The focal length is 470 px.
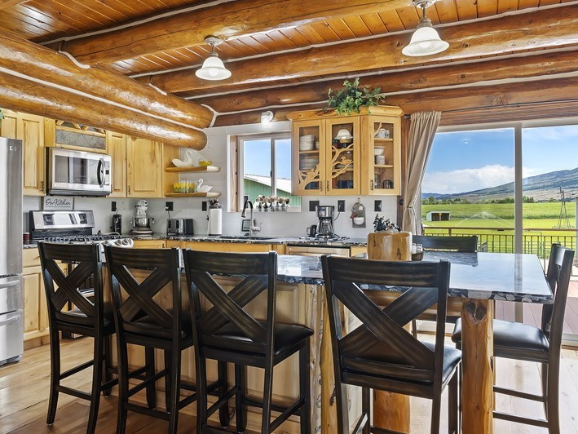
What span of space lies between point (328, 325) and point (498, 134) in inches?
140

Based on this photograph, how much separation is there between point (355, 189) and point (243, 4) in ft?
7.90

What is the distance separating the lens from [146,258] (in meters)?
2.25

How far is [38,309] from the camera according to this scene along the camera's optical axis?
419 cm

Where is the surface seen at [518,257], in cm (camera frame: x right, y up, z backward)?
(152, -27, -327)

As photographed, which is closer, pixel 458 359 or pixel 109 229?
pixel 458 359

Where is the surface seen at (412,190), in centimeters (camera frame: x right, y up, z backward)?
(126, 28, -495)

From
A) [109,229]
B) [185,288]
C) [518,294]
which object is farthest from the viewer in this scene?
[109,229]

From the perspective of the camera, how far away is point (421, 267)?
1712mm

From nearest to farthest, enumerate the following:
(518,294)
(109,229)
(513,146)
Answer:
(518,294)
(513,146)
(109,229)

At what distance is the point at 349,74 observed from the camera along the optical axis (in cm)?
493

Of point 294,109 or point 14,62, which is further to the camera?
point 294,109

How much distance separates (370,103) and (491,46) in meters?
1.39

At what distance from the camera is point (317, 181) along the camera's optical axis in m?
5.15

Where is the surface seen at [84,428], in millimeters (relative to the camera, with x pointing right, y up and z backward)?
(-1195, -1233, -2672)

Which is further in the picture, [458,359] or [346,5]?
[346,5]

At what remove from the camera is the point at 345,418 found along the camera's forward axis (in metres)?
1.95

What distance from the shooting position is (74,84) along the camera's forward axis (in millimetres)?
3780

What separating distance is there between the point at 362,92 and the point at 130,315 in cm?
332

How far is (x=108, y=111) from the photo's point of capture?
4.39 metres

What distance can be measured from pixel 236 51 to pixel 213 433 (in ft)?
10.4

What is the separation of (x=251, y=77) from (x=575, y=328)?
12.8 ft

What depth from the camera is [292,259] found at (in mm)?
2994
